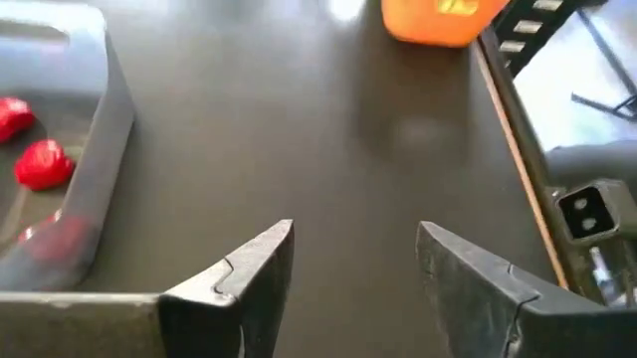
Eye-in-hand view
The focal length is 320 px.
Q: I'm curious how wide the red pepper located at <43, 169> is.
A) 3.5 centimeters B) 6.2 centimeters
A: A
